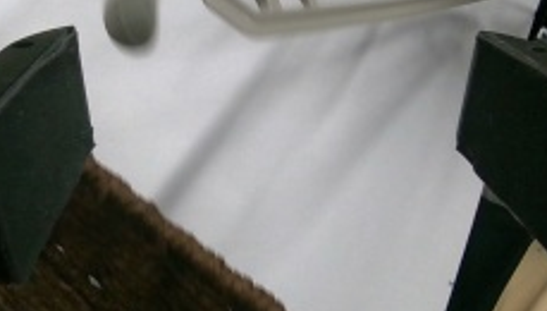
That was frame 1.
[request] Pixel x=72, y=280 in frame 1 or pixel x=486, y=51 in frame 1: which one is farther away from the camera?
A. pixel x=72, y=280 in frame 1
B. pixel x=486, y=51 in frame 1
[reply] A
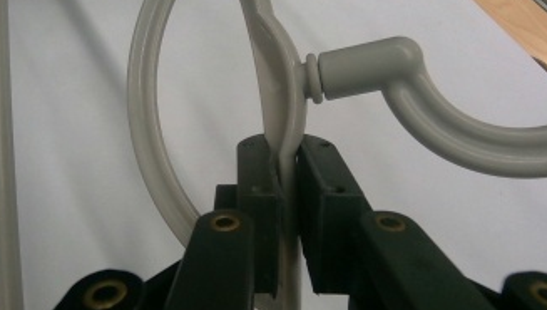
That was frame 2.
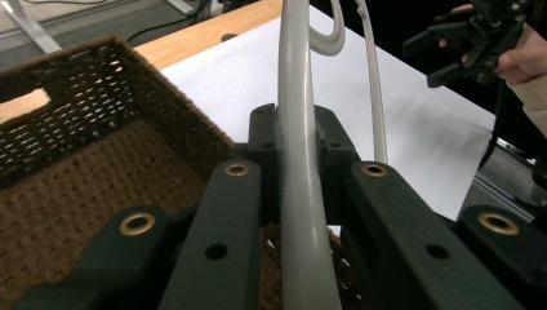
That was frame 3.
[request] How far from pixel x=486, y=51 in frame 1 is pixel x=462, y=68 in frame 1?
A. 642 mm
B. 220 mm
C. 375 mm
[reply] C
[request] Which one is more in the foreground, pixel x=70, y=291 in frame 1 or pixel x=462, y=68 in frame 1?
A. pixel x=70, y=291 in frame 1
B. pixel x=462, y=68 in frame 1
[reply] A
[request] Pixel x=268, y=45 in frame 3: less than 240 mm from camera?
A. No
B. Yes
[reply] A
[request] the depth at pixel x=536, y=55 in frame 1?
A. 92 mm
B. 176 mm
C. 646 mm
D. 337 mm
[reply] A
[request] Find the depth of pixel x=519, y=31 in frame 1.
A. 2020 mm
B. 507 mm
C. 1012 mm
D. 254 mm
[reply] B
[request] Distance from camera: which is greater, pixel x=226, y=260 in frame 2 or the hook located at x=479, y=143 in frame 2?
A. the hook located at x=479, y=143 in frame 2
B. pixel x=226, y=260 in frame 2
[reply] A
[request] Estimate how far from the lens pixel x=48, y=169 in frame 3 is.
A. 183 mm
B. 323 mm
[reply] B
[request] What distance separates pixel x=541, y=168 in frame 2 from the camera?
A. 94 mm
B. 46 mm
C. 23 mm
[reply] A
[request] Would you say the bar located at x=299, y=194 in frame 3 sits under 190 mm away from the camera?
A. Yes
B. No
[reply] A
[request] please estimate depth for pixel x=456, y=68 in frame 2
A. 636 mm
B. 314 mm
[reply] B
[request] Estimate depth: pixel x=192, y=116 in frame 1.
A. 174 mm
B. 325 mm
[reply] B
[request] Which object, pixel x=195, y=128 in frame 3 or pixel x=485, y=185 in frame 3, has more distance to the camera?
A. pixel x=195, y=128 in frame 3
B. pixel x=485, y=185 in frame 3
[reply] B
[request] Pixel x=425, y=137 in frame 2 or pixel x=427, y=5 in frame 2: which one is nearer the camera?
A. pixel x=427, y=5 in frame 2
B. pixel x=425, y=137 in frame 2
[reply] B
